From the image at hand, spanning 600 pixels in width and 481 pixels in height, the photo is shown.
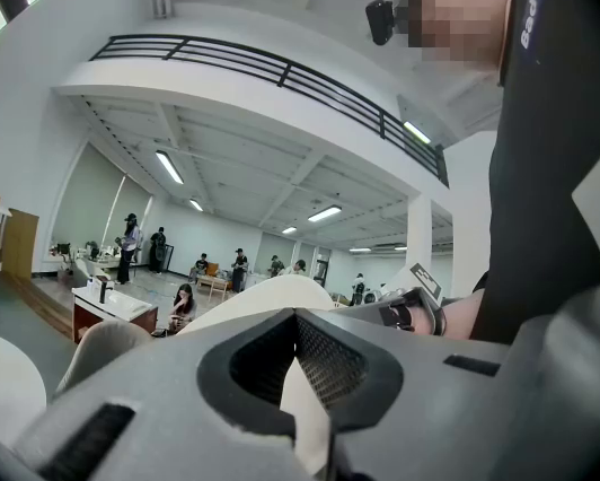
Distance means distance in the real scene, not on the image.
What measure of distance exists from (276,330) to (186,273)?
18.528 feet

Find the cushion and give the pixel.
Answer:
[271,297]

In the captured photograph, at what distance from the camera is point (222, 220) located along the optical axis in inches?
194.46

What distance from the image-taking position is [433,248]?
4.311 metres

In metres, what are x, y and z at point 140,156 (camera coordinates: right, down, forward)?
(-3.653, -1.864, 2.704)

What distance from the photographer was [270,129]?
4.653 ft

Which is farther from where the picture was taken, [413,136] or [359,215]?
[359,215]

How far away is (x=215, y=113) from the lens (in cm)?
126.0

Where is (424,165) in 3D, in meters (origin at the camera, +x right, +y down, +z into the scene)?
(2.167, -1.251, 2.411)

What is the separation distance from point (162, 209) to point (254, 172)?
390.1 cm

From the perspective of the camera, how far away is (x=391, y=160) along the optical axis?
5.869 ft

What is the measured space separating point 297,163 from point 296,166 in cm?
9.6

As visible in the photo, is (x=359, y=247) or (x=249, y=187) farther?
(x=359, y=247)

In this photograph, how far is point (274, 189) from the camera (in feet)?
11.162

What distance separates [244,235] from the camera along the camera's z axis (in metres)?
5.045

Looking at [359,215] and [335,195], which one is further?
[359,215]

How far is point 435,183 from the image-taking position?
85.07 inches

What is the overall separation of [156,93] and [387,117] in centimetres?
308.7
